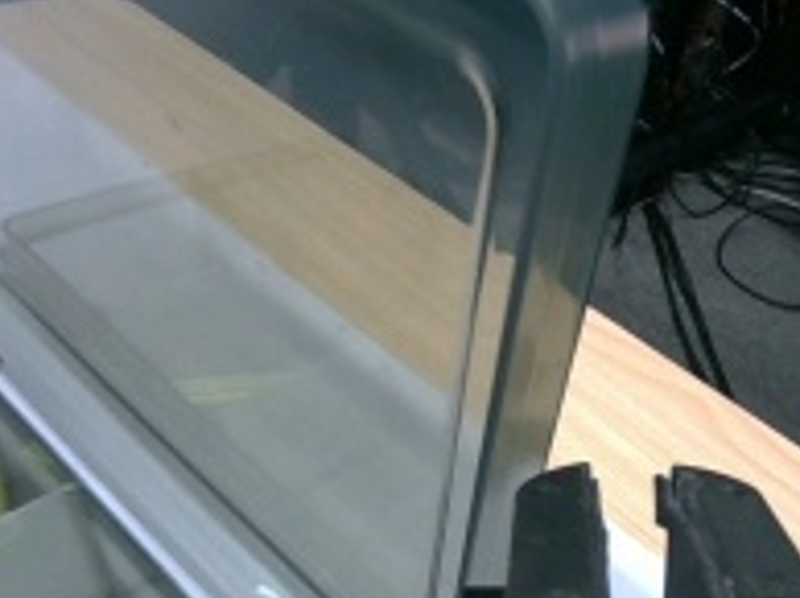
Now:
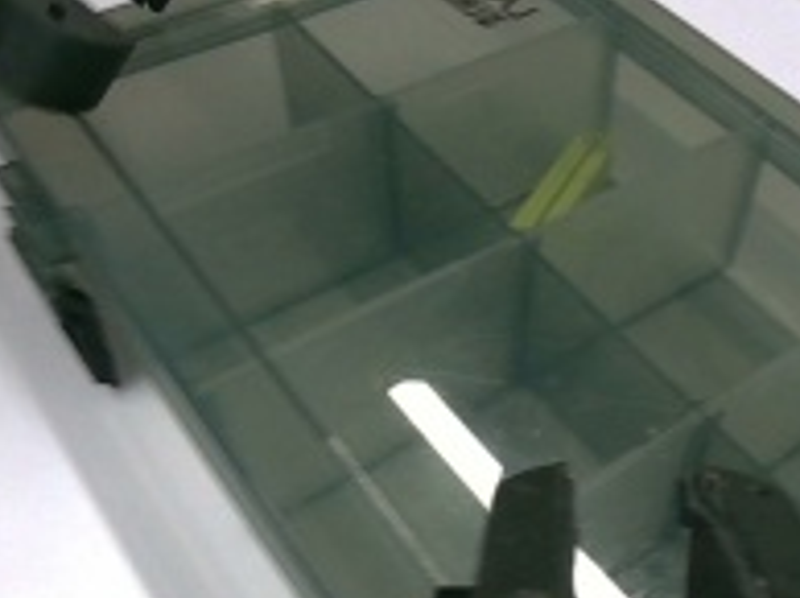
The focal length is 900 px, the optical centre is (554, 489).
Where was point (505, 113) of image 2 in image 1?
out of view
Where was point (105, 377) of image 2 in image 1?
out of view
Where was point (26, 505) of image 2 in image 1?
out of view
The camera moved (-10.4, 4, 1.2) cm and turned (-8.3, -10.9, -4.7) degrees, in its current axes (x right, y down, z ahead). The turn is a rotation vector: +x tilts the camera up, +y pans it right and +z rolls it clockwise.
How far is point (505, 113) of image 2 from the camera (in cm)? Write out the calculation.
Match in image 1: out of view, so can't triangulate
Depth ≈ 20.4 cm
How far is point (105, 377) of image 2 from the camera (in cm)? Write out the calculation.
Match in image 1: out of view, so can't triangulate
Depth ≈ 18.5 cm
